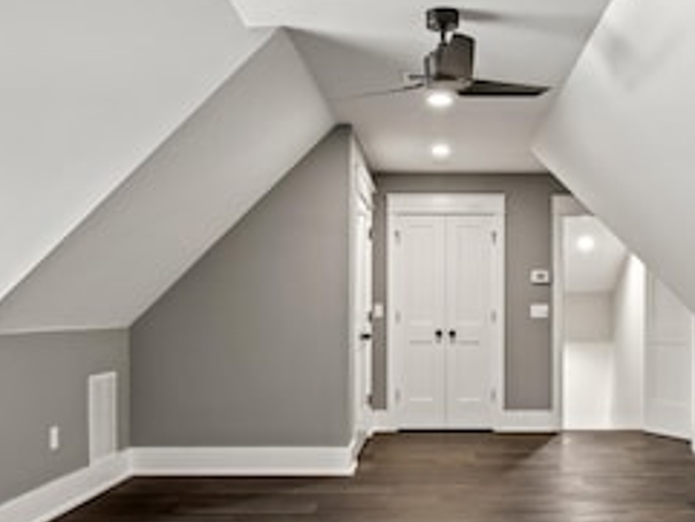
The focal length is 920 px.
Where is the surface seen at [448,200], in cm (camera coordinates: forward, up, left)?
(861, 55, -97)

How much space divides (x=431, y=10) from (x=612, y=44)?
34.4 inches

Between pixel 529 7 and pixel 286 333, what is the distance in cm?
322

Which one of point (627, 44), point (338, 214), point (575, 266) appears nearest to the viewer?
point (627, 44)

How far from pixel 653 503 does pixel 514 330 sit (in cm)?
346

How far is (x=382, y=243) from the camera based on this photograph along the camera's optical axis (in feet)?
28.4

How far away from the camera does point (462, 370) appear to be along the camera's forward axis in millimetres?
8544

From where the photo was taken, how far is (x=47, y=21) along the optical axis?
406 cm

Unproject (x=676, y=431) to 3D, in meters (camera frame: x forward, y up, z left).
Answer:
(7.83, -1.51, -2.93)

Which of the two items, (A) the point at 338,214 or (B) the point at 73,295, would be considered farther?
(A) the point at 338,214

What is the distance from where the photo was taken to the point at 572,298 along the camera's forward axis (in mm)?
10741

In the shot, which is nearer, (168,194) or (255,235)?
(168,194)

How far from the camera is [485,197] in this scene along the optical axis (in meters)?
8.59

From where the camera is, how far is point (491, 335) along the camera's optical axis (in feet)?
27.9

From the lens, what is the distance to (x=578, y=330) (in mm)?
10753

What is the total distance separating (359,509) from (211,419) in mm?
1684

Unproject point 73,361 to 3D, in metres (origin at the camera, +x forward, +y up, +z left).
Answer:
(5.51, -0.59, 1.55)

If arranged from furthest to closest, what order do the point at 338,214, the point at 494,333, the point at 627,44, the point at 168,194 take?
the point at 494,333, the point at 338,214, the point at 168,194, the point at 627,44

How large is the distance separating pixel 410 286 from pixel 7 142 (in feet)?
16.5

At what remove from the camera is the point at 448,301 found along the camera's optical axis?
8596 millimetres

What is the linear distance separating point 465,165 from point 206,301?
2888mm

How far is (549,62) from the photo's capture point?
15.4 ft

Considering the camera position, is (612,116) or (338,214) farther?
(338,214)
